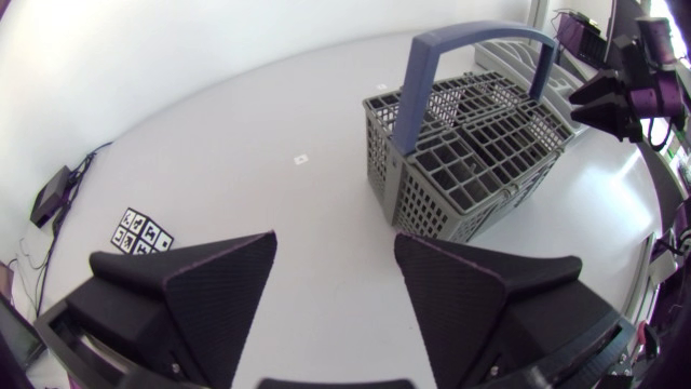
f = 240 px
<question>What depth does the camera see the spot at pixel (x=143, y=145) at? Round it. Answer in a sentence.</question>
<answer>Relative to the camera, the spot at pixel (x=143, y=145) sits at a depth of 44 centimeters.</answer>
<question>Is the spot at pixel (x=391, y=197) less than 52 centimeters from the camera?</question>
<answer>Yes</answer>
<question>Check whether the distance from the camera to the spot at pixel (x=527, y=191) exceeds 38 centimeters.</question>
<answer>No</answer>
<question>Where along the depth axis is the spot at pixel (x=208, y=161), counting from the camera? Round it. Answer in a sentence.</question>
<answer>In this image, the depth of the spot at pixel (x=208, y=161) is roughly 37 centimeters.</answer>
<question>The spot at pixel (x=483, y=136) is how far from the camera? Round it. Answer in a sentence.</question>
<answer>Measured from the camera, the spot at pixel (x=483, y=136) is 19 centimeters away.</answer>
